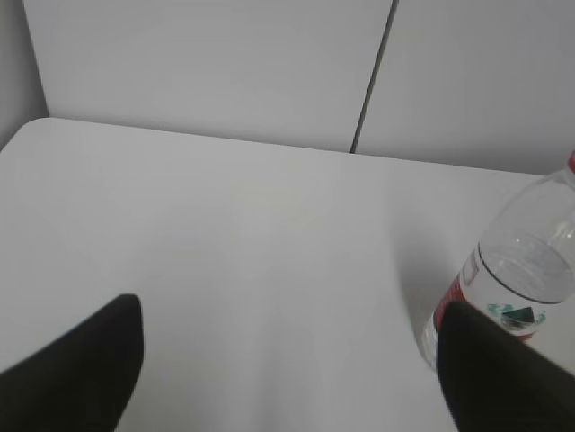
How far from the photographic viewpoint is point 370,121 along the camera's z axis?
1.819ft

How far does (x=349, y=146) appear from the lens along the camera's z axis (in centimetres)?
57.5

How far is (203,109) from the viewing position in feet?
1.73

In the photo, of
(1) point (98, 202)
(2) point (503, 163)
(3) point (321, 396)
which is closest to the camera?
(3) point (321, 396)

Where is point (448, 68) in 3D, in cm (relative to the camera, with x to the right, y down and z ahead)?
(18.4, -15.6, 51.4)

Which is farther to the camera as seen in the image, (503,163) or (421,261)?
(503,163)

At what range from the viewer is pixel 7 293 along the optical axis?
0.35 m

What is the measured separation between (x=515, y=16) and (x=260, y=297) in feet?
1.32

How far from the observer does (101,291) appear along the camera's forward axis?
1.173 feet

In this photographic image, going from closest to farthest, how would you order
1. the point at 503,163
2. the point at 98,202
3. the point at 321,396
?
the point at 321,396 → the point at 98,202 → the point at 503,163

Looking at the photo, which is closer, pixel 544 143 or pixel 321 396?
pixel 321 396

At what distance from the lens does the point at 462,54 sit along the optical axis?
504 mm

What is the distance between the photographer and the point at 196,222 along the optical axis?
0.43m

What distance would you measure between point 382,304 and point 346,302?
3.1cm

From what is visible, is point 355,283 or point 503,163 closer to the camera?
point 355,283

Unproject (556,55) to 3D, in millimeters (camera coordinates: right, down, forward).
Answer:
(306, -170, 511)

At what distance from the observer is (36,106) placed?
0.53m

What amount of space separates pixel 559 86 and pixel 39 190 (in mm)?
595

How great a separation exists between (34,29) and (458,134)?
504mm

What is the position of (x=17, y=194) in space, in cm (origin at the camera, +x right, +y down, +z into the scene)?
(-26.3, -0.8, 43.0)

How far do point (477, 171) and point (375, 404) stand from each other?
13.70 inches

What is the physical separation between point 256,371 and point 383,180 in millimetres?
280

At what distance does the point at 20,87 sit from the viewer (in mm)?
502
